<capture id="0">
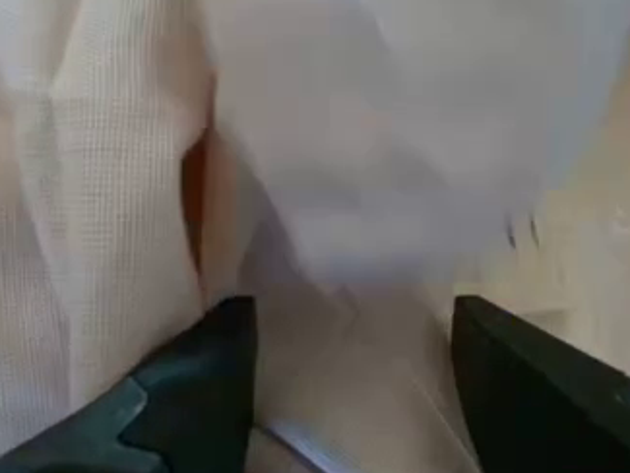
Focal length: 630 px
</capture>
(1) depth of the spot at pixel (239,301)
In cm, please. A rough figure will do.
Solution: 10 cm
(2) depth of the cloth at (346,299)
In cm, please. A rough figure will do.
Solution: 12 cm
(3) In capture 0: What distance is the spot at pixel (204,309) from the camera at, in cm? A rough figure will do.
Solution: 11 cm
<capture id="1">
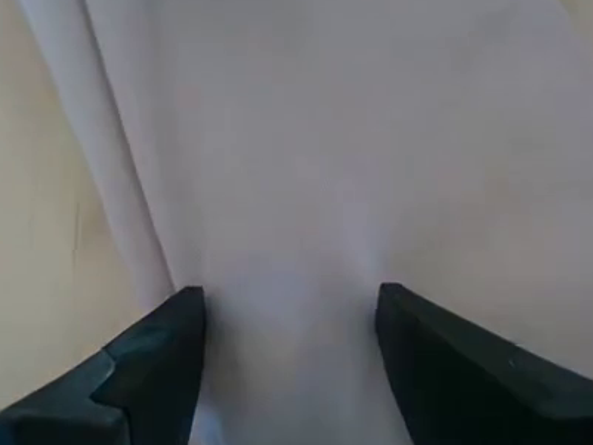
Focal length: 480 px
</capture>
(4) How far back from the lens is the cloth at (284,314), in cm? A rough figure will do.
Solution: 11 cm
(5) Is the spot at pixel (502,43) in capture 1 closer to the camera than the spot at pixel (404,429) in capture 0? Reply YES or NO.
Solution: NO
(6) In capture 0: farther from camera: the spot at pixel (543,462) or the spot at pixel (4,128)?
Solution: The spot at pixel (4,128)
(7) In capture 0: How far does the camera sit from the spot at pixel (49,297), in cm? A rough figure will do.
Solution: 10 cm
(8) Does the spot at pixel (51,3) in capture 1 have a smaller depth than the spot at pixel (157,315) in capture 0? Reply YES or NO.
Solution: NO
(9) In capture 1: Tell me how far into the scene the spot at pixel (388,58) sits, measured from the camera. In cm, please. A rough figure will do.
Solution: 13 cm
